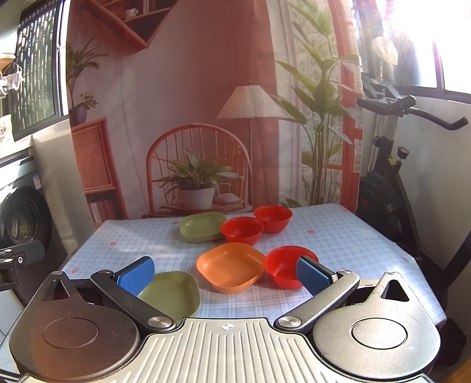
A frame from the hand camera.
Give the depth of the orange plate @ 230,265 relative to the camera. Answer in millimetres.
Depth: 516 mm.
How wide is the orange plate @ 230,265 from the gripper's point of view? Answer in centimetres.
roughly 14 cm
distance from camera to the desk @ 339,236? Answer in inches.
That's 23 in.
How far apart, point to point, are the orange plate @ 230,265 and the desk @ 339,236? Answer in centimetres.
About 32 cm, straight-line.
